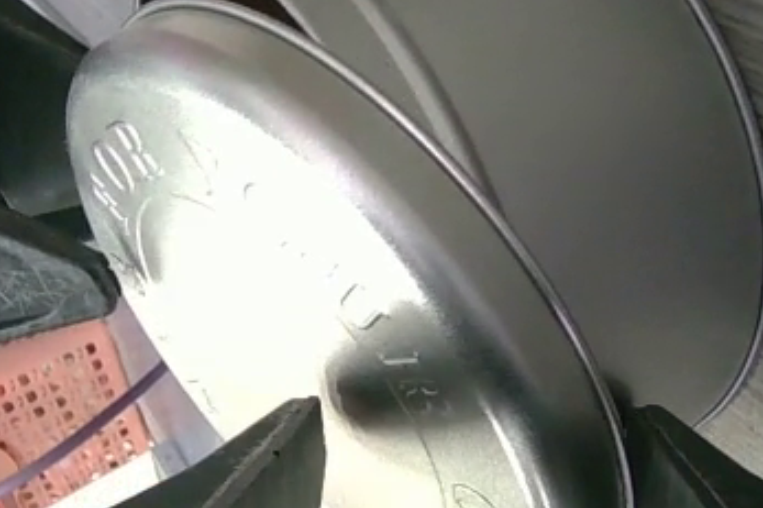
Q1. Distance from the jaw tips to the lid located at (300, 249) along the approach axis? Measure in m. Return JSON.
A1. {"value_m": 0.011}

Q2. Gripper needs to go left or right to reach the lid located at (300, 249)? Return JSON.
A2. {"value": "left"}

